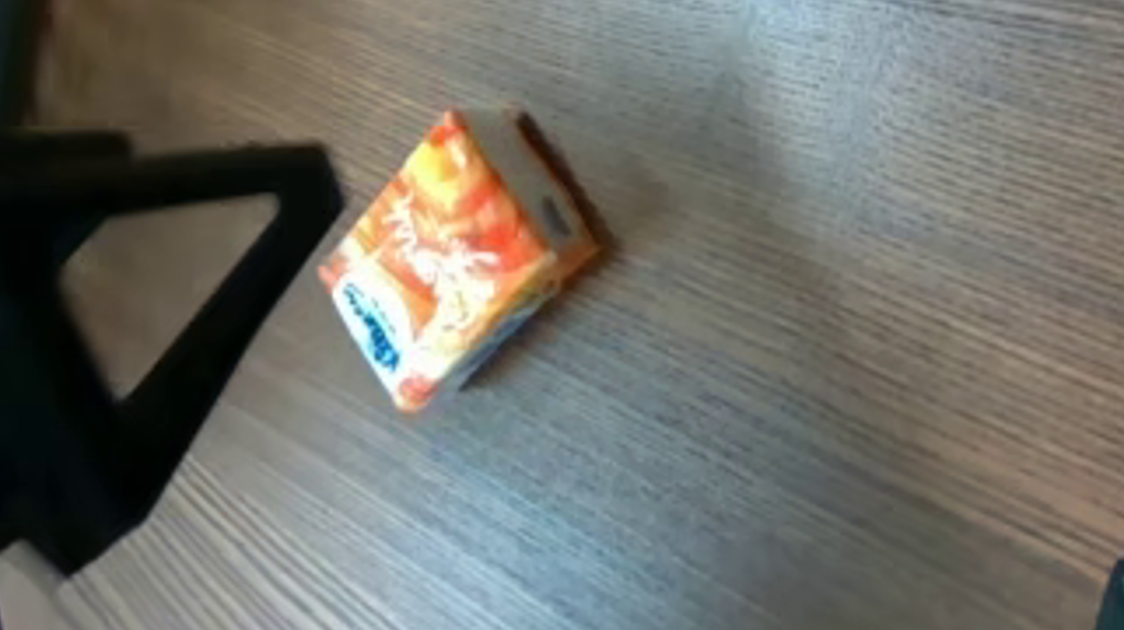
To grasp the orange snack packet at (467, 246), the gripper must open about seven centimetres.
